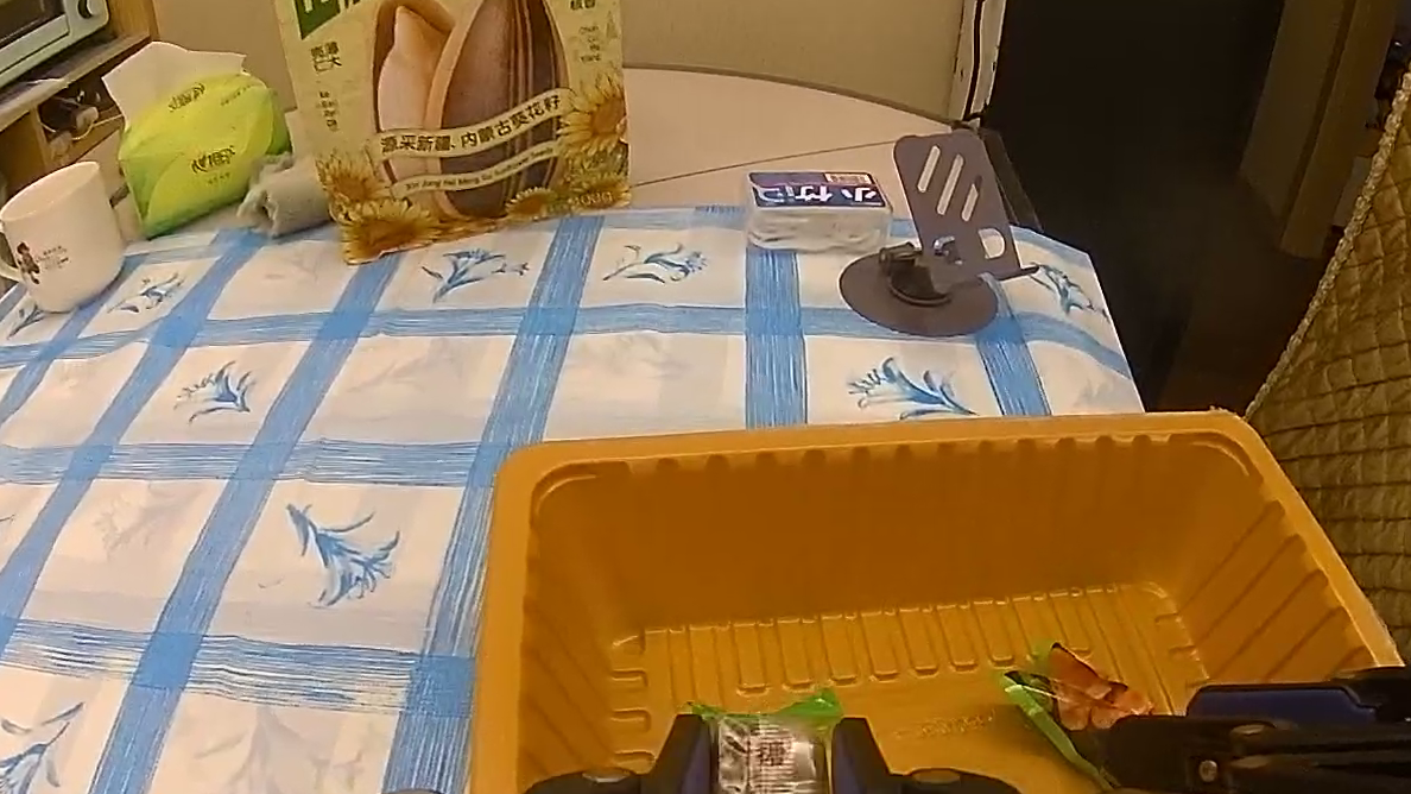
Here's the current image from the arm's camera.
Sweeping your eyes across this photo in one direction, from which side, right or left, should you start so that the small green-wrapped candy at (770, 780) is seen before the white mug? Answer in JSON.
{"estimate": "right"}
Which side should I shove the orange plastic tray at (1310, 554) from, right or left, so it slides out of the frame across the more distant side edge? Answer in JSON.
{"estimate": "right"}
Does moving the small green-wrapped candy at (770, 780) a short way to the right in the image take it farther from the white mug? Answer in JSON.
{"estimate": "yes"}
